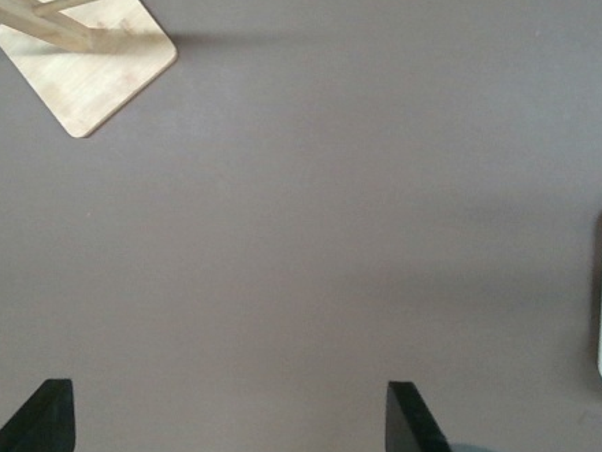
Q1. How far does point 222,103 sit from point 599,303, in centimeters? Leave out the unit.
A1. 48.2

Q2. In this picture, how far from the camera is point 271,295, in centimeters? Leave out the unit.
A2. 62.8

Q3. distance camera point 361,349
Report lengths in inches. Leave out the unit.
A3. 25.0

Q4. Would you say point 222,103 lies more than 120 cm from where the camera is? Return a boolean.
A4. false

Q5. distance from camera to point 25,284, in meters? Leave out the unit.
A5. 0.633

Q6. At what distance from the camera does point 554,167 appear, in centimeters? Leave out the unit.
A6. 60.0

